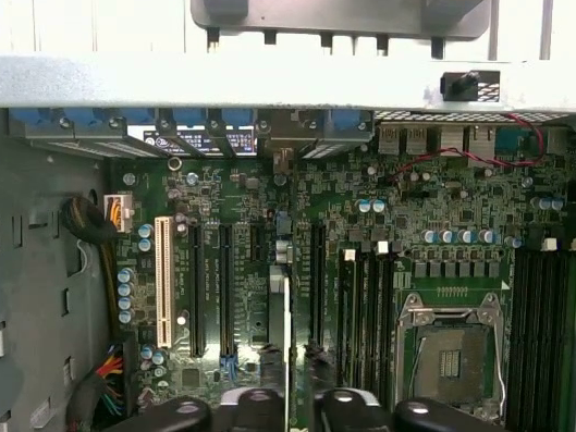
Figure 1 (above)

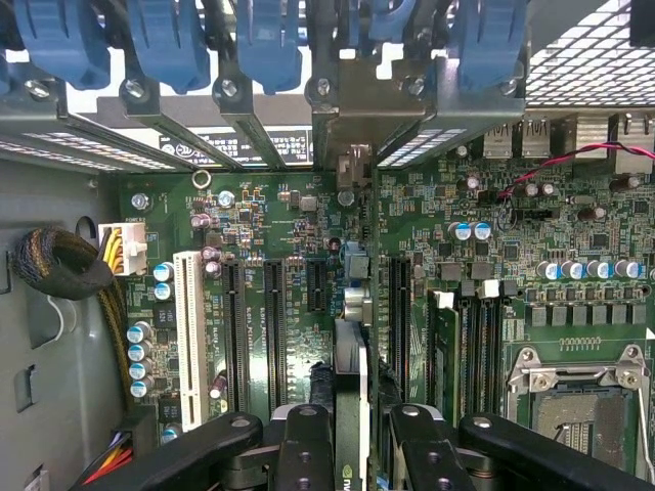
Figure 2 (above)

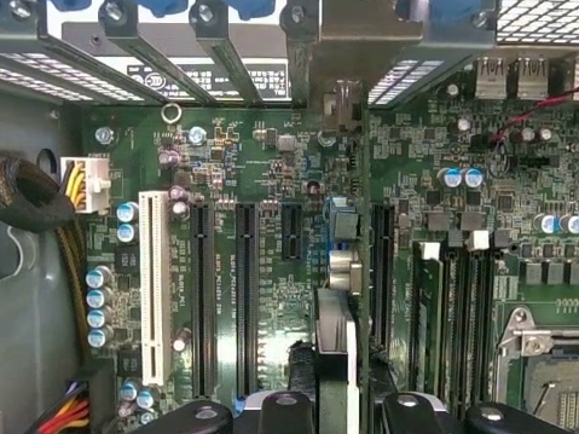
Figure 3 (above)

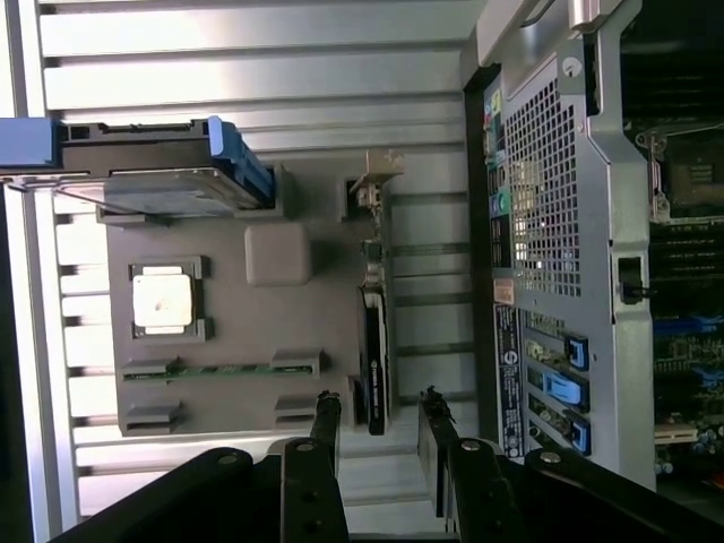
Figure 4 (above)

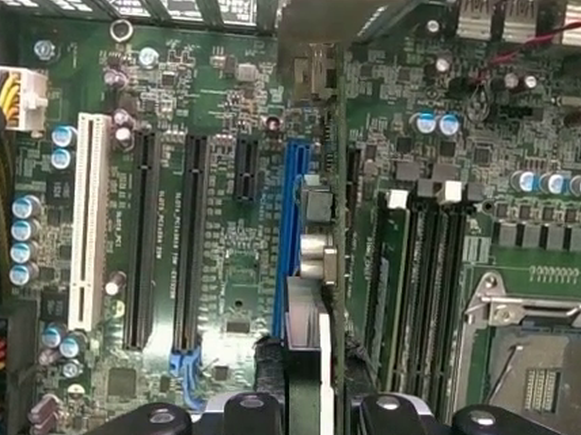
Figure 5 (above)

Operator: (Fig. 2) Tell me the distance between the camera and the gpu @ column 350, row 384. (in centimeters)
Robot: The camera depth at the gpu @ column 350, row 384 is 13.1 cm.
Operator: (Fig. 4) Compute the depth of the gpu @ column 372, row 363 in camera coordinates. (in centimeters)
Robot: Seen from the camera, the gpu @ column 372, row 363 lies at a depth of 27.0 cm.
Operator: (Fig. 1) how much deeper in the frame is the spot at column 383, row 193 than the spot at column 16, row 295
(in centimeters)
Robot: The depth of the spot at column 383, row 193 exceeds that of the spot at column 16, row 295 by 11.5 cm.
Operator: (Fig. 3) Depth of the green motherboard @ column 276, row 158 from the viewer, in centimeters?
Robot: The camera sees the green motherboard @ column 276, row 158 at a depth of 21.6 cm.
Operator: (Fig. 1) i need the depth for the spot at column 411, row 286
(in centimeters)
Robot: The distance from the camera to the spot at column 411, row 286 is 29.7 cm.
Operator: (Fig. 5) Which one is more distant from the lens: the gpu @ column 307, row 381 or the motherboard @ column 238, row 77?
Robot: Depth comparison of the gpu @ column 307, row 381 and the motherboard @ column 238, row 77: the farther is the motherboard.
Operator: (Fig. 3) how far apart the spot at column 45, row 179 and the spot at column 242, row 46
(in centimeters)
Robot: As the crow flies, the spot at column 45, row 179 to the spot at column 242, row 46 is 10.6 cm.
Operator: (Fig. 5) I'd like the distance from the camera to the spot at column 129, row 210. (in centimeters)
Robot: Seen from the camera, the spot at column 129, row 210 lies at a depth of 21.8 cm.
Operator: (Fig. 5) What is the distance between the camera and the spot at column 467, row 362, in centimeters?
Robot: The distance from the camera to the spot at column 467, row 362 is 23.5 cm.
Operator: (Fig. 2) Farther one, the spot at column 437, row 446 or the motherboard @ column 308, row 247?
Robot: For the spot at column 437, row 446 versus the motherboard @ column 308, row 247, the deeper object is the motherboard @ column 308, row 247.
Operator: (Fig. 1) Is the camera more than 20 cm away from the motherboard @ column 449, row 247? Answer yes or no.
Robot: Yes.
